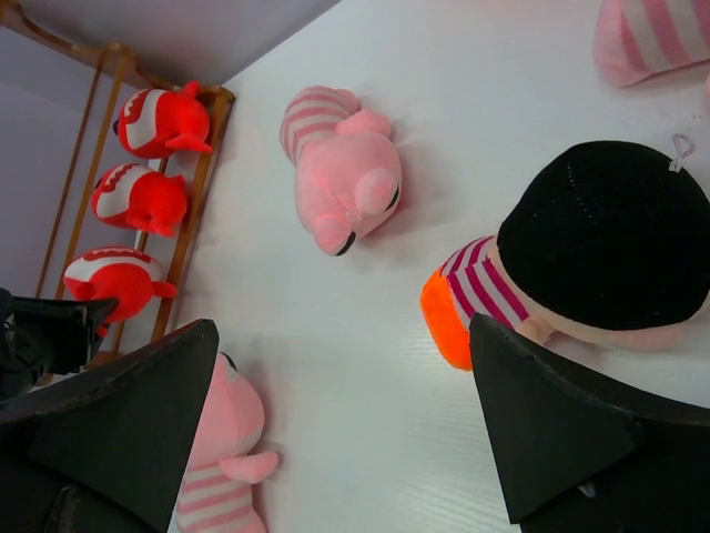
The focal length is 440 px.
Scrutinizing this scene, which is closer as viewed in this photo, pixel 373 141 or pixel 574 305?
pixel 574 305

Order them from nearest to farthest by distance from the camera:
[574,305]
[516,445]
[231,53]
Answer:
[516,445] → [574,305] → [231,53]

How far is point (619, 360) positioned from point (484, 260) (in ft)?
0.343

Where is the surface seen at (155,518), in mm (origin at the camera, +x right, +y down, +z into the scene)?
(-48, 59, 103)

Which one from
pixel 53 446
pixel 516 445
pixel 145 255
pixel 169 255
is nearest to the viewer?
pixel 53 446

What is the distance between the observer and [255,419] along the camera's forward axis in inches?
17.76

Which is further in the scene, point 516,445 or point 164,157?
point 164,157

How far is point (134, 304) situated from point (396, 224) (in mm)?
367

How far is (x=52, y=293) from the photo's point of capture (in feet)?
2.336

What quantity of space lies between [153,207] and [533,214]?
56.4 centimetres

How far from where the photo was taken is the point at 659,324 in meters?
0.199

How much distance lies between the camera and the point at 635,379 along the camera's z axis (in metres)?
0.258

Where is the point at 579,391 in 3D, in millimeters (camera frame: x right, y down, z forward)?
(42, 23, 81)

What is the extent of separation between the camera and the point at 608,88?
0.299 m

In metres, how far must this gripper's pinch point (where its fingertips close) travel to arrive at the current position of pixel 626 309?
0.139

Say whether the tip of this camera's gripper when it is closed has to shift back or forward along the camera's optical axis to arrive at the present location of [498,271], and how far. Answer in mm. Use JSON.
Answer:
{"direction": "forward", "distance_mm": 103}

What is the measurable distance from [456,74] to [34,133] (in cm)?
77.8

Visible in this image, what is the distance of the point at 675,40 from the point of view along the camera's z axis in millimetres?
234

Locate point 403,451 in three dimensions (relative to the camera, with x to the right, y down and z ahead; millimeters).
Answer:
(38, 149, 358)

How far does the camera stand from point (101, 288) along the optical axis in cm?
54.3

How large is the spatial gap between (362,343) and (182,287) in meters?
0.397

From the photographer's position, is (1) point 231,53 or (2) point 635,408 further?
(1) point 231,53

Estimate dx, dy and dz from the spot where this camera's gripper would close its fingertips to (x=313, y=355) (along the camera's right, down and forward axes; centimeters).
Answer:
(-4.0, 7.0, 30.4)

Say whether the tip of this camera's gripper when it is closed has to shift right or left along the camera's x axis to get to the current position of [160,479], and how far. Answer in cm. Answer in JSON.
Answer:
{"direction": "left", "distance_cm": 4.3}

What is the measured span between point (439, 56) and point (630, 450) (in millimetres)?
420

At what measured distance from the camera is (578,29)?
12.68 inches

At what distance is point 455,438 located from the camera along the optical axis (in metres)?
0.328
